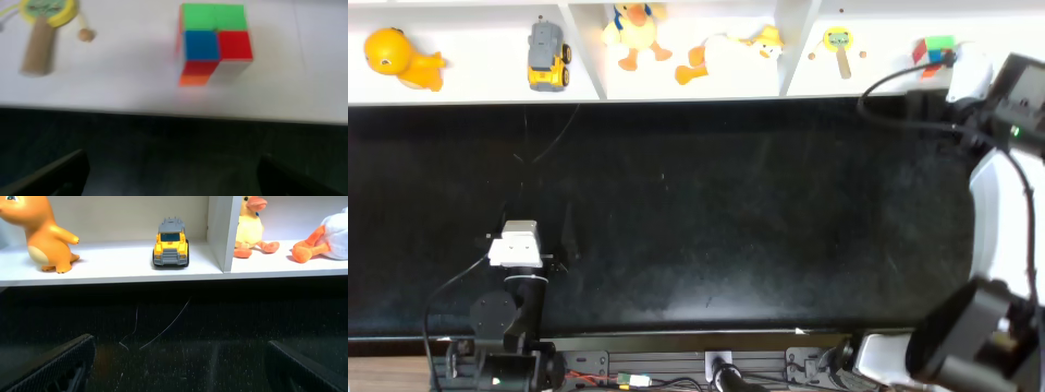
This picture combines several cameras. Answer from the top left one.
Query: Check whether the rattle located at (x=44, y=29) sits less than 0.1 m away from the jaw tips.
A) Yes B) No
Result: B)
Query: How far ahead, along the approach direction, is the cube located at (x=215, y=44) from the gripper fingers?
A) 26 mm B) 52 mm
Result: B)
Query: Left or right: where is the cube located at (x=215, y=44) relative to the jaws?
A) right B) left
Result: A)
